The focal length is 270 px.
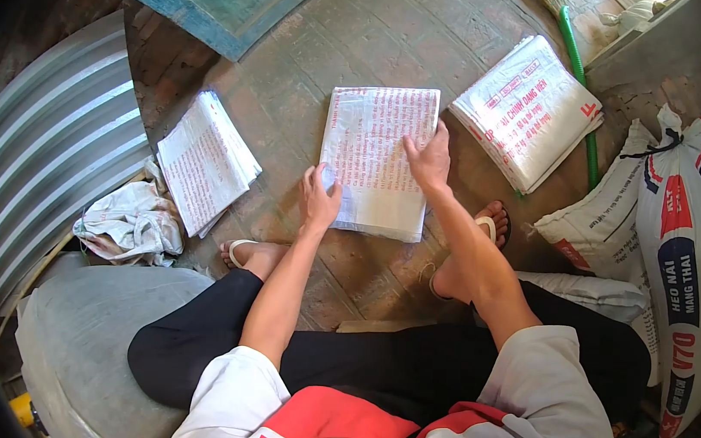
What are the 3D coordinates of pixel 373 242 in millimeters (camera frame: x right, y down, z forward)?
(55, 57, 633)

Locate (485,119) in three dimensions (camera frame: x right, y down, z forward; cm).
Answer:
(28.7, -21.4, 48.6)

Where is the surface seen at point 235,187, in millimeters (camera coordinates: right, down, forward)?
(-295, -78, 629)

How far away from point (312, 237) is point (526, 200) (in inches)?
19.60

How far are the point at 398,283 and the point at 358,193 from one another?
23.8 centimetres

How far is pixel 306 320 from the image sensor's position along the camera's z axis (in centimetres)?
69.6

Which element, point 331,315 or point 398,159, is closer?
point 398,159

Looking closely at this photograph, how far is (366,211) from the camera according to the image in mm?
602

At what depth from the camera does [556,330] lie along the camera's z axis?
8.33 inches

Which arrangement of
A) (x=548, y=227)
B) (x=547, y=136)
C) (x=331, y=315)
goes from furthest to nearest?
(x=331, y=315), (x=547, y=136), (x=548, y=227)

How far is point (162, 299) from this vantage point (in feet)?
1.45

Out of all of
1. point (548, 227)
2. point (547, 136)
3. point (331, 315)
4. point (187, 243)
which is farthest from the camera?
point (187, 243)

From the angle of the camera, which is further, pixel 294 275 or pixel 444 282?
pixel 444 282

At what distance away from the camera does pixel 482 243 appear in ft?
1.17

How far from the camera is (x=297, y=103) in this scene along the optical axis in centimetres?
64.5

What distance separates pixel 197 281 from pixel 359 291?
1.459 feet

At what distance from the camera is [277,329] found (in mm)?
360

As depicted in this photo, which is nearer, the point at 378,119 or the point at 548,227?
the point at 548,227

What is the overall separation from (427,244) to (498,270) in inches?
11.29

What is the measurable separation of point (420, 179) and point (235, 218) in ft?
1.70

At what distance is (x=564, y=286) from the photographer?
14.27 inches

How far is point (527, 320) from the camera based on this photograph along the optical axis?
251 millimetres

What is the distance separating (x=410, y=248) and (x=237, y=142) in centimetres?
53.3
